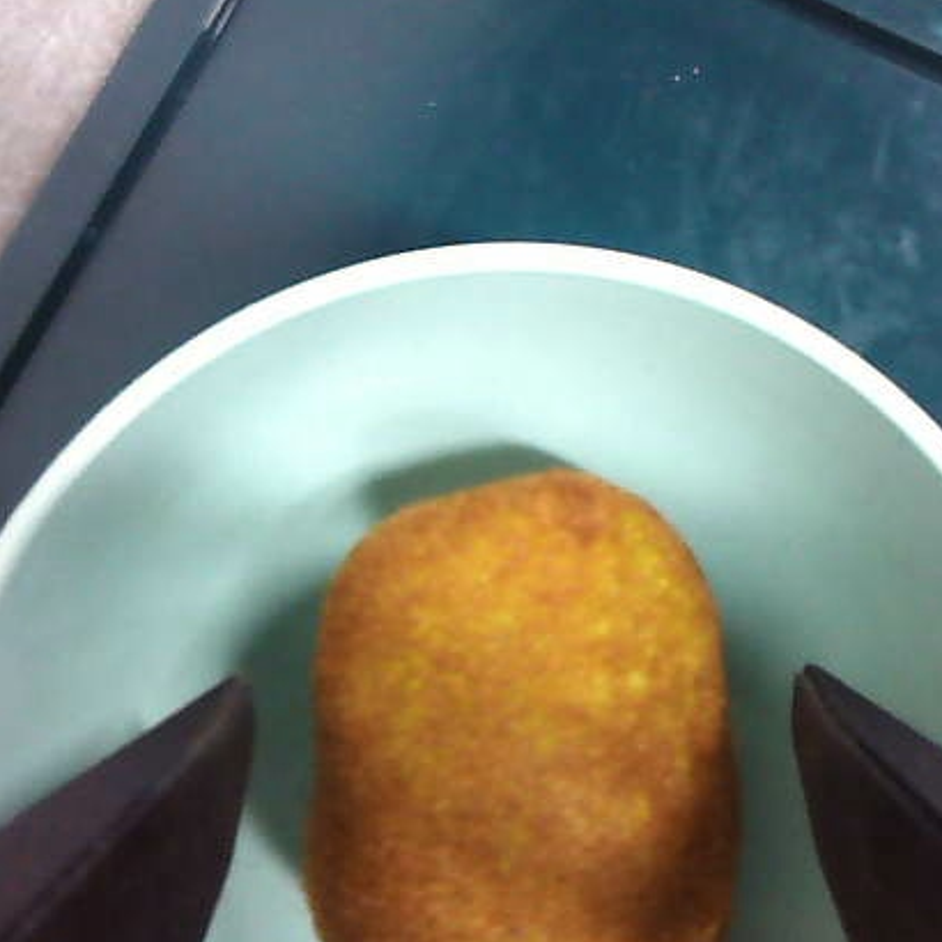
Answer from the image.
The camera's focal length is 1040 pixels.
hmm, the bowl at x=166, y=564... left of my hand or right?
A. right B. left
B
Looking at the wrist camera feed, what's the up/down separation between the bowl at x=166, y=564 and the gripper's pointing line?
10 millimeters up
